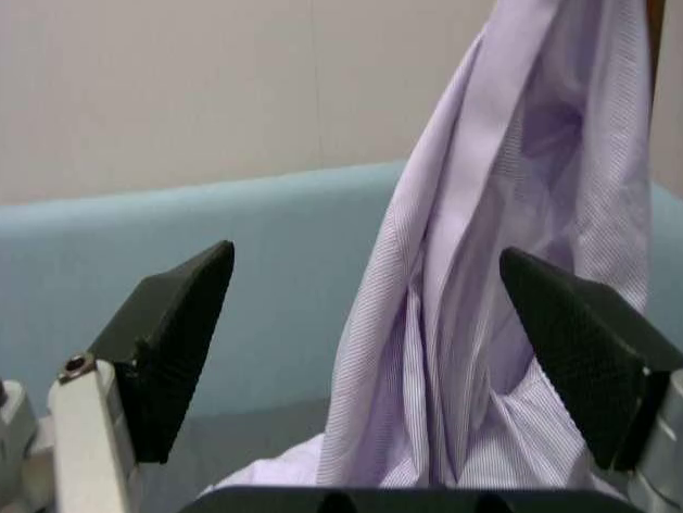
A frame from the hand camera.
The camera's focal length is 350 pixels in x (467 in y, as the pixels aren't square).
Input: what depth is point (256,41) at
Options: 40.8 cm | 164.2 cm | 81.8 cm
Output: 81.8 cm
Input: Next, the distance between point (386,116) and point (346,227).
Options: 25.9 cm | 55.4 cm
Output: 25.9 cm
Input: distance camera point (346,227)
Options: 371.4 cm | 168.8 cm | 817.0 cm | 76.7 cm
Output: 76.7 cm
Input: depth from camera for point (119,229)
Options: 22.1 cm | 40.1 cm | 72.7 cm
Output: 72.7 cm
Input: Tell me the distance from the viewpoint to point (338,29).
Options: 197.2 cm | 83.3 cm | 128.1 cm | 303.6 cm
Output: 83.3 cm
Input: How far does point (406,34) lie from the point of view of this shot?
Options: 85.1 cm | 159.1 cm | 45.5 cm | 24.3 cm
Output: 85.1 cm
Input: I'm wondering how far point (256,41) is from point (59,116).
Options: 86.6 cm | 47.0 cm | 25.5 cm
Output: 47.0 cm
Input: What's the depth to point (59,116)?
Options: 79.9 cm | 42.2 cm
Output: 79.9 cm
